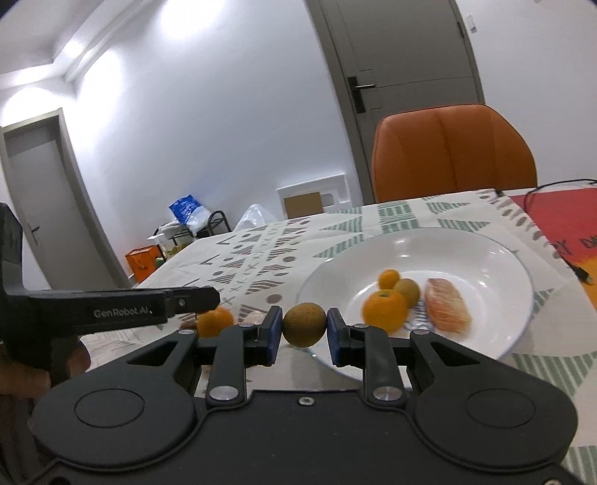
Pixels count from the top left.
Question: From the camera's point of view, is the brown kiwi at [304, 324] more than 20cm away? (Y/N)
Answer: N

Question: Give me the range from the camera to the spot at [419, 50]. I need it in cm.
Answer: Approximately 120.4cm.

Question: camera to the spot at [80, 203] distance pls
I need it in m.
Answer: Around 1.976m.

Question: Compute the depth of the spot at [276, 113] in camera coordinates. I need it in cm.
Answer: 158.6cm, roughly.

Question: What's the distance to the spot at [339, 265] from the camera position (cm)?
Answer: Depth: 29.2cm.

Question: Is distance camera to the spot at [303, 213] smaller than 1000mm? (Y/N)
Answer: N

